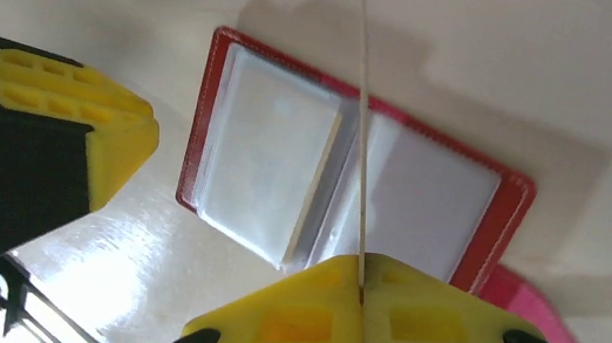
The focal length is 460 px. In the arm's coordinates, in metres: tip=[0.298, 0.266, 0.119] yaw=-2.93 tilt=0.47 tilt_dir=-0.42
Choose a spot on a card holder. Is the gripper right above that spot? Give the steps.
Card holder: at (434, 185)
Where the gripper would land: (457, 153)
Error right in the picture: about -0.009 m
Error up in the picture: about -0.015 m
Picture right, in the arm's axes = (cos(yaw), sin(yaw)) = (cos(-2.93), sin(-2.93)) = (-0.978, -0.210)
Picture up, in the arm's axes = (-sin(yaw), cos(yaw)) = (0.210, -0.978)
Move = error right * picture right + error up * picture up = -0.009 * (-0.978, -0.210) + (-0.015) * (0.210, -0.978) = (0.006, 0.017) m
New position = tip + move = (0.298, 0.266) + (0.006, 0.017) = (0.304, 0.283) m
Distance to move = sqrt(0.006^2 + 0.017^2) = 0.018 m
Lined up (within 0.02 m)? 0.018 < 0.02, so yes
